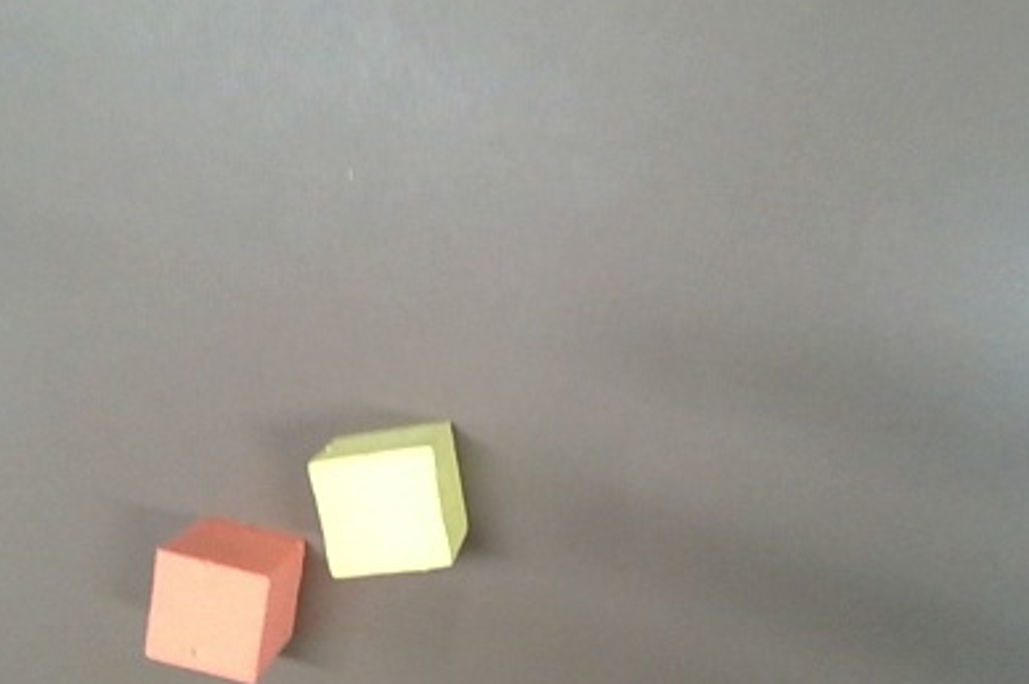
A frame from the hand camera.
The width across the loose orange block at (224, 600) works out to 8.3 cm.
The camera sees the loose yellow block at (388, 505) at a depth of 49.4 cm.
